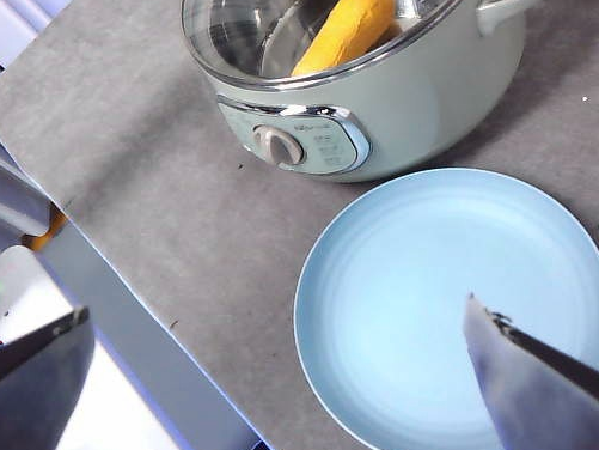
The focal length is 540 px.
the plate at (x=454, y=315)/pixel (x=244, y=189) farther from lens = Pixel (x=244, y=189)
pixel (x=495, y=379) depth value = 120 millimetres
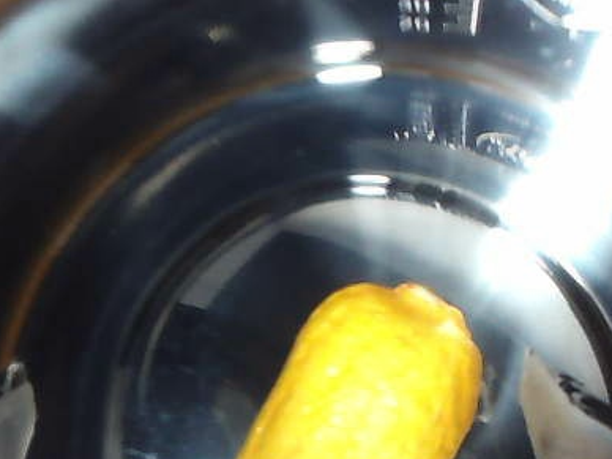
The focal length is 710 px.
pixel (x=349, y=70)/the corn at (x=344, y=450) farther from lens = Pixel (x=349, y=70)
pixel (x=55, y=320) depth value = 188 millimetres
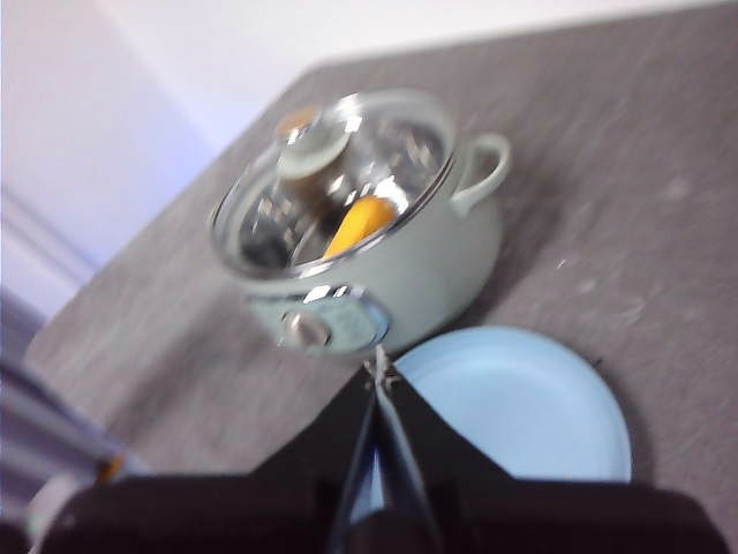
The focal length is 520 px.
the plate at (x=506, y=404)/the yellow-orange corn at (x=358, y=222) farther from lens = The yellow-orange corn
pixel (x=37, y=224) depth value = 1283 millimetres
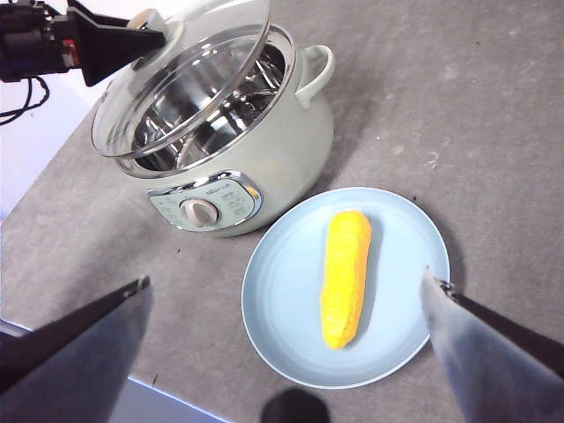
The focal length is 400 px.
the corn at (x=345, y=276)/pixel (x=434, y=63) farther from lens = Pixel (x=434, y=63)
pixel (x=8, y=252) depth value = 688 millimetres
